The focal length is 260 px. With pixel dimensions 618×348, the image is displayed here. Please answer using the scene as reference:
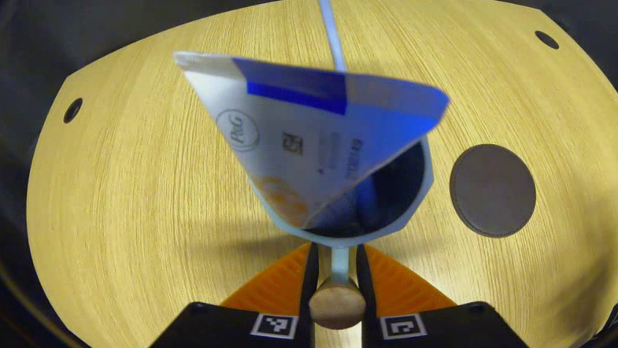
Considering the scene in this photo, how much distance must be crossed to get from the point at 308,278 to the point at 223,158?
17.1cm

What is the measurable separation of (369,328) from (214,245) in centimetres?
17.2

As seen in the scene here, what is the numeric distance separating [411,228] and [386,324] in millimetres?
140

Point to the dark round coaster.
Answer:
[493,190]

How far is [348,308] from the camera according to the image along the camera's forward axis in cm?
9.0

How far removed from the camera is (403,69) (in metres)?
0.261

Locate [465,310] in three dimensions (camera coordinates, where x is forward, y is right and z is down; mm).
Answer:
(68, 56, 62)

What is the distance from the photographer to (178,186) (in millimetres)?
236

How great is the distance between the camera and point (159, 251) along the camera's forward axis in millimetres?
213

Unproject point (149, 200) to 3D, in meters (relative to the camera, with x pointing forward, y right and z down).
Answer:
(0.234, -0.174, 0.038)

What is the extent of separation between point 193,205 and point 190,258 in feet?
0.192

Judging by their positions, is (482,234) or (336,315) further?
(482,234)

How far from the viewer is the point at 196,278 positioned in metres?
0.200

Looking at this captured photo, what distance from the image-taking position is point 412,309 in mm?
80

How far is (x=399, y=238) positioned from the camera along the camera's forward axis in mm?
197

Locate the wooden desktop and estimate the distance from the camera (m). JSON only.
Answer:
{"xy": [142, 186], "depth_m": 0.242}

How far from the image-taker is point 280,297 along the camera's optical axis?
97mm

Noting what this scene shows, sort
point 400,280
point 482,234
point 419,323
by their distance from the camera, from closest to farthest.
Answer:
point 419,323, point 400,280, point 482,234

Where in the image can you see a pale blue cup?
(420, 195)
